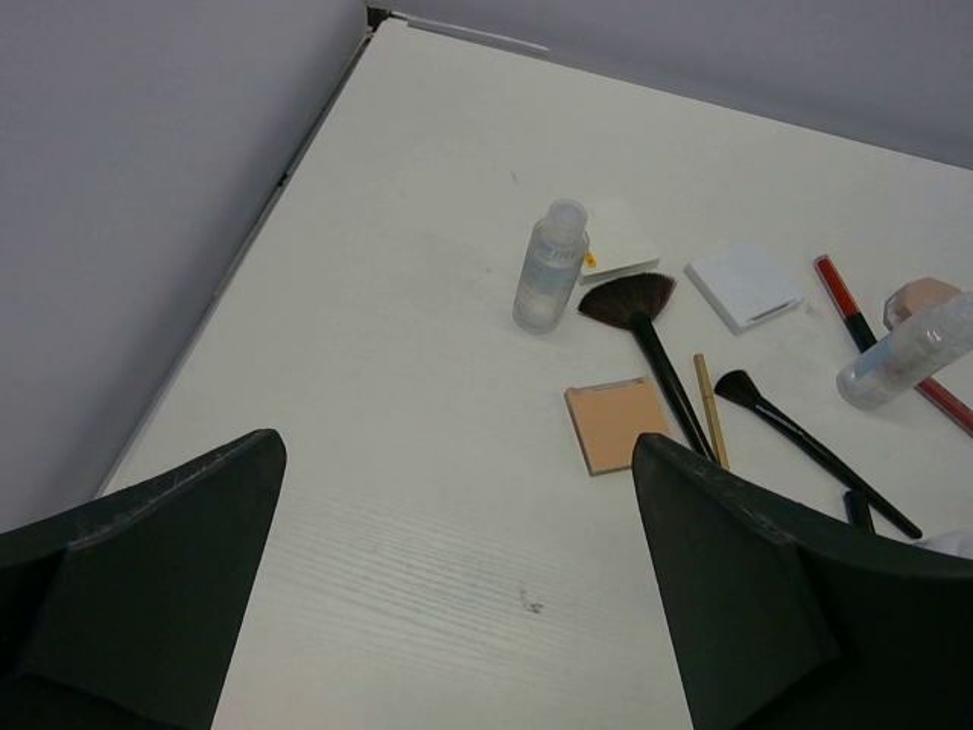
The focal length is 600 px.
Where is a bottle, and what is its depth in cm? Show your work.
Location: (558, 239)
Edges: (524, 258), (578, 274)
Apparent size = sqrt((578 - 524)^2 + (274 - 258)^2) = 56 px
Actual size ≈ 3.9 cm
Depth = focal length * actual size / apparent size = 600 * 3.9 / 56 = 41.8 cm
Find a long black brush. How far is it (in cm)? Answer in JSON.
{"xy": [627, 303], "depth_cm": 48.5}
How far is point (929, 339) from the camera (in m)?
0.395
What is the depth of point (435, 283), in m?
0.487
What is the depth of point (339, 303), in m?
0.469
